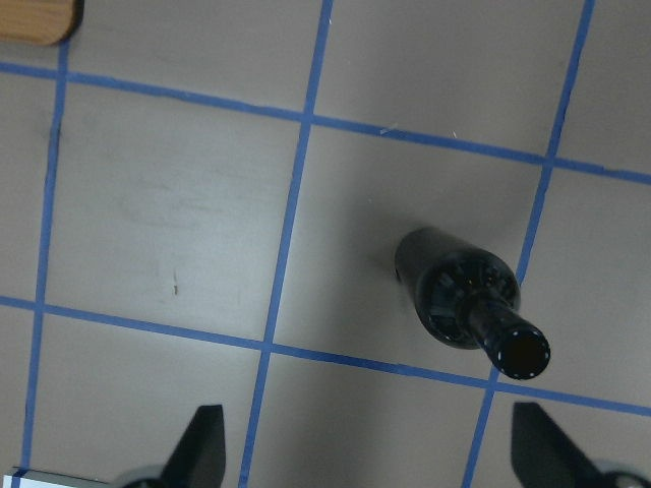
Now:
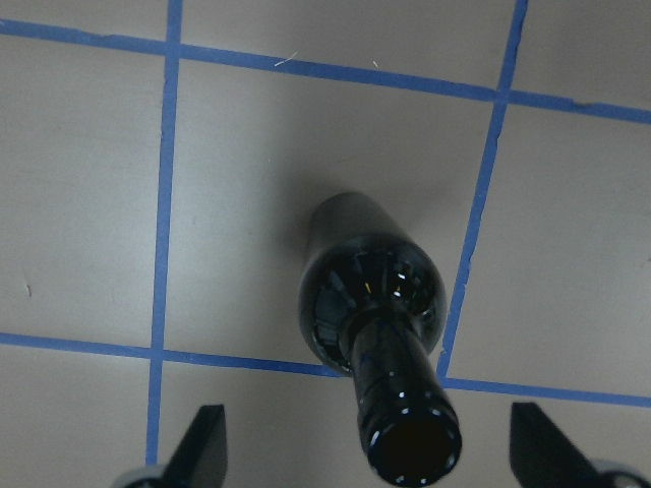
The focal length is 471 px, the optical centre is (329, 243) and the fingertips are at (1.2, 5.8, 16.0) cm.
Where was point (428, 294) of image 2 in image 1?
[510, 293]
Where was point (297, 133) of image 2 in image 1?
[392, 182]
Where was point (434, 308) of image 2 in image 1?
[513, 303]
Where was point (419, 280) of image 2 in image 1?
[505, 281]
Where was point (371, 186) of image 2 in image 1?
[446, 224]
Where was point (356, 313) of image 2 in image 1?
[464, 298]
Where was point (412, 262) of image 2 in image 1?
[499, 268]
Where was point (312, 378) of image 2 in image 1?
[386, 375]
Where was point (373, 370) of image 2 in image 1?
[489, 318]
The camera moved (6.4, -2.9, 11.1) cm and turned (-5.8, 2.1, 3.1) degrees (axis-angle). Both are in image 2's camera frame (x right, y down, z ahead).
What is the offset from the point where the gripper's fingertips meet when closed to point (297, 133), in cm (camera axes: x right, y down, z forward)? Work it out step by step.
In image 1: (392, 182)
Lens distortion: small
Without the rotation = (392, 182) rotated by (5.8, -2.1, -3.1) degrees = (371, 130)
Parallax in x = 371 − 297 = 74 px
Pixels from centre = 371 − 329 = 42 px
Depth = (focal length × move right − pixels from centre × move ahead) ÷ parallax = (471 × 6.4 − 42 × 11.1) ÷ 74 = (3014.4 − 466.2) ÷ 74 = 2548.2 ÷ 74 = 34.4 cm
Right of the camera = (x − centre x) × depth ÷ focal length = (297 − 329) × 34.4 ÷ 471 = -2.3 cm
Down from the camera = (y − centre y) × depth ÷ focal length = (133 − 243) × 34.4 ÷ 471 = -8.0 cm
Offset = (right, down, depth) − fingertips = (-2.3, -8.0, 34.4) − (1.2, 5.8, 16.0) = (-3.5, -13.8, 18.4) cm
Would the fingertips close on that exact spot? no
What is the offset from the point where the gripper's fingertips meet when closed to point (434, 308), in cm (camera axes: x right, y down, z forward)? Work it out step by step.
In image 1: (513, 303)
Lens distortion: small
Without the rotation = (513, 303) rotated by (5.8, -2.1, -3.1) degrees = (494, 245)
Parallax in y = 245 − 308 = -63 px
Pixels from centre = 245 − 243 = 2 px
Depth = (focal length × move down − pixels from centre × move ahead) ÷ parallax = (471 × (-2.9) − 2 × 11.1) ÷ (-63) = (-1365.9 − 22.2) ÷ (-63) = -1388.1 ÷ (-63) = 22.0 cm
Right of the camera = (x − centre x) × depth ÷ focal length = (434 − 329) × 22.0 ÷ 471 = 4.9 cm
Down from the camera = (y − centre y) × depth ÷ focal length = (308 − 243) × 22.0 ÷ 471 = 3.0 cm
Offset = (right, down, depth) − fingertips = (4.9, 3.0, 22.0) − (1.2, 5.8, 16.0) = (3.7, -2.8, 6.0) cm
Would the fingertips close on that exact spot? no
